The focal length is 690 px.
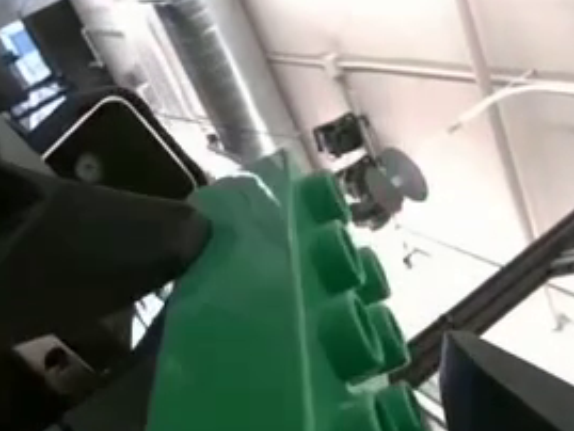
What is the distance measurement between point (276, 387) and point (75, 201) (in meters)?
0.061

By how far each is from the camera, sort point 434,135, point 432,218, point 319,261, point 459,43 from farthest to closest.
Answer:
point 432,218 → point 434,135 → point 459,43 → point 319,261

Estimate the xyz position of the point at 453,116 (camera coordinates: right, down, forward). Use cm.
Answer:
(82.2, -49.1, 349.9)

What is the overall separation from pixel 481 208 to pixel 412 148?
1.694 ft

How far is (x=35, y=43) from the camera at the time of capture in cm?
504.8

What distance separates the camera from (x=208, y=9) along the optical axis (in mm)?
4254

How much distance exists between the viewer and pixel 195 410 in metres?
0.073

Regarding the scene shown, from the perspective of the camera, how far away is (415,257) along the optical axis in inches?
169.61

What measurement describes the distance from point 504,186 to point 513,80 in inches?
23.50

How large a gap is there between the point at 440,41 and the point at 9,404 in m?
3.342

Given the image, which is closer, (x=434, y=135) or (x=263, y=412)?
(x=263, y=412)

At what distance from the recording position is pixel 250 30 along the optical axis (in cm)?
445.9

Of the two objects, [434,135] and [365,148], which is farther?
[365,148]

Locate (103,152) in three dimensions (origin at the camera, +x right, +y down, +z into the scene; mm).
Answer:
(-53, -18, 199)

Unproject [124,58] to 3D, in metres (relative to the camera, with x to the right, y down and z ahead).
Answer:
(-1.264, -1.212, 5.342)

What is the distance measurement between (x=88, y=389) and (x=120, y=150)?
0.232 ft

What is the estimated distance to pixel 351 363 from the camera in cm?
8.0

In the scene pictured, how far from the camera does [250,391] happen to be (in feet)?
0.237

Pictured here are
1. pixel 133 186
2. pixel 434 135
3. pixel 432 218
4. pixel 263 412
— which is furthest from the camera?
pixel 432 218

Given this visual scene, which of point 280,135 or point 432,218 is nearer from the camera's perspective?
point 432,218

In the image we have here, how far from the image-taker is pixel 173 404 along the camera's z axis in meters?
0.075

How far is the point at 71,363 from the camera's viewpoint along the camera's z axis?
0.165 meters

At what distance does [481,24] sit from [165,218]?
10.361ft
